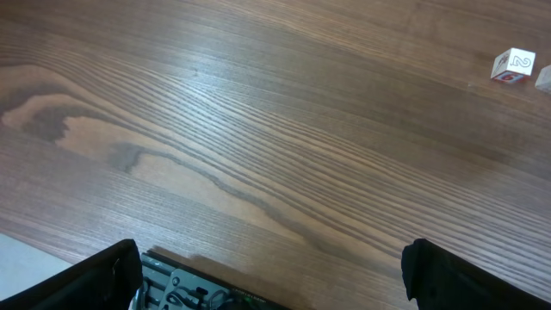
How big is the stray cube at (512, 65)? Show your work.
Physical span ≈ 4.2 cm
Opposite edges: (508, 83), (517, 49)
Span in pixels = sqrt((517 - 508)^2 + (83 - 49)^2) = 35 px
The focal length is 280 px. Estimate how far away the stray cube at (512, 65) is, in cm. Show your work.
Distance from the camera = focal length * physical span / span in pixels = 280 * 4.2 / 35 = 33.6 cm
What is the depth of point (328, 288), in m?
0.360
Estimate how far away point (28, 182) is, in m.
0.406
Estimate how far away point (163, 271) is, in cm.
36.3
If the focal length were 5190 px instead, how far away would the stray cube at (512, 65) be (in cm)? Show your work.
Distance from the camera = focal length * physical span / span in pixels = 5190 * 4.2 / 35 = 622.8 cm
